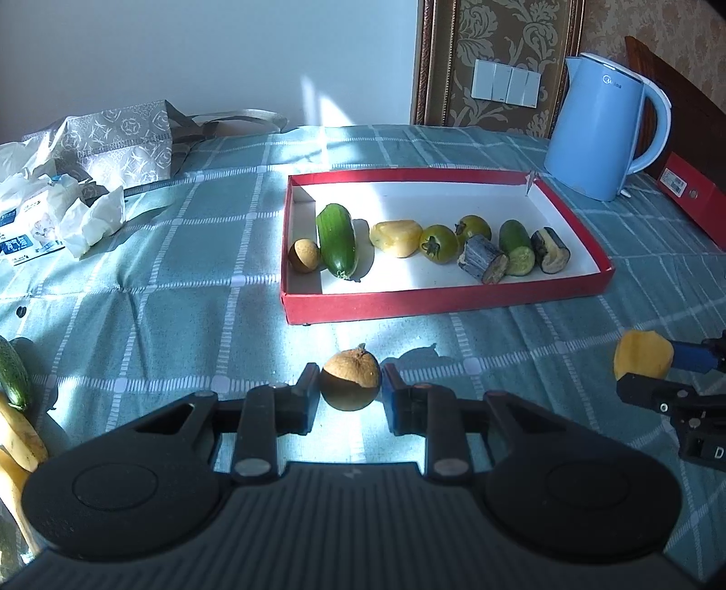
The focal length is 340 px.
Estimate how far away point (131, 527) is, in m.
0.038
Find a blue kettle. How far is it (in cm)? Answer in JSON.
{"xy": [591, 150], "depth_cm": 39.6}
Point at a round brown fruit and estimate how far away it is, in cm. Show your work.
Position in the image: (437, 242)
Edge pixels: (424, 229), (453, 258)
Size in pixels = √((453 - 424)² + (258 - 229)²) = 41 px
Physical size ≈ 3.6 cm
Distance = focal length · physical size / size in pixels = 340 · 3.6 / 41 = 29.9 cm
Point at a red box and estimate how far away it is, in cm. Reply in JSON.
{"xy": [386, 199], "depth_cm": 37.4}
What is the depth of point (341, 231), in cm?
28.2
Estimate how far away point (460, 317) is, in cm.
26.0
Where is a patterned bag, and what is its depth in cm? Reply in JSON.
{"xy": [132, 146], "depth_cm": 38.0}
